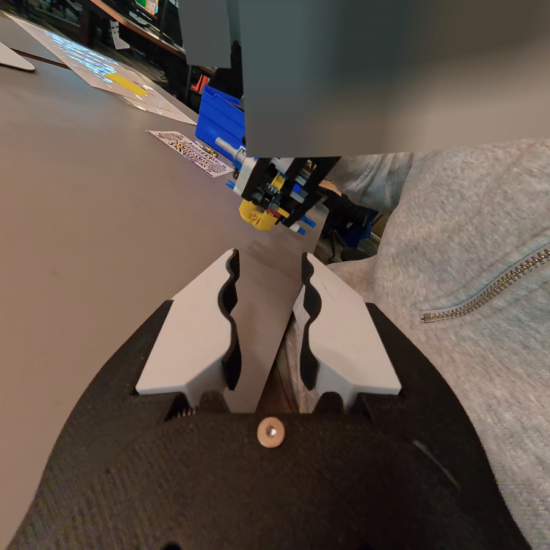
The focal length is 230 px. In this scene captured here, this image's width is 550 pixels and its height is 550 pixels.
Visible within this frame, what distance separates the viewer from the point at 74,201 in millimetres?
217

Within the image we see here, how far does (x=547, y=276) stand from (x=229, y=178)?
476 mm

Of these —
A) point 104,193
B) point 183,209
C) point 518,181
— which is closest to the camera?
point 518,181

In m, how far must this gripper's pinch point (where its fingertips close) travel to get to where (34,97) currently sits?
0.420

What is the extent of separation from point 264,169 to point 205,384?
0.150 meters

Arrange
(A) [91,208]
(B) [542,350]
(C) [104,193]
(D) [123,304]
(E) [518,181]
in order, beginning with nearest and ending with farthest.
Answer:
(B) [542,350] < (E) [518,181] < (D) [123,304] < (A) [91,208] < (C) [104,193]

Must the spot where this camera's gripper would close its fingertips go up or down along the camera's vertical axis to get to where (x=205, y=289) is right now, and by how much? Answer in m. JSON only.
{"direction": "down", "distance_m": 0.021}

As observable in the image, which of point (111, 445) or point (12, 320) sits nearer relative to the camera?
point (111, 445)

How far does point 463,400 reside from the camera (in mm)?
105

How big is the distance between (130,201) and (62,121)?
171 millimetres

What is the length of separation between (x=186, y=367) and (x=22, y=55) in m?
0.635

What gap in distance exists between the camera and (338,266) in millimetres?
299

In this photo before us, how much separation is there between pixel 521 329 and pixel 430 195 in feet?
0.417

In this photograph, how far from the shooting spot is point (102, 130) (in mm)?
338

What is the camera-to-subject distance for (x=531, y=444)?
83 mm

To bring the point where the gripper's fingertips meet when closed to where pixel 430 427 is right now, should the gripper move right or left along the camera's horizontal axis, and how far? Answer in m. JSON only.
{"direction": "right", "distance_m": 0.037}

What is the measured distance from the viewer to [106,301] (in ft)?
0.550

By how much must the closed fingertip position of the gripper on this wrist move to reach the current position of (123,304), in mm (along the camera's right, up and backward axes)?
(-113, -37, -19)

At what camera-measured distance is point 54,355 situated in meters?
0.131

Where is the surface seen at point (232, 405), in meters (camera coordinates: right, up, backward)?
(-0.030, -0.092, -0.162)

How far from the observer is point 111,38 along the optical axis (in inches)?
146.92

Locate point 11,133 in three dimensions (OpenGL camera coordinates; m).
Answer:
(-0.271, 0.145, -0.237)

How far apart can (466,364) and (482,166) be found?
5.22 inches

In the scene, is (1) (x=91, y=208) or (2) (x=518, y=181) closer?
(2) (x=518, y=181)

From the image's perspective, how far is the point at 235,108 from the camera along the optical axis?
19.52 inches

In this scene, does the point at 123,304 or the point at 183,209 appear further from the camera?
the point at 183,209

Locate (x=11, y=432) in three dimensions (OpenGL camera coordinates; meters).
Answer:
(-0.119, -0.071, -0.104)
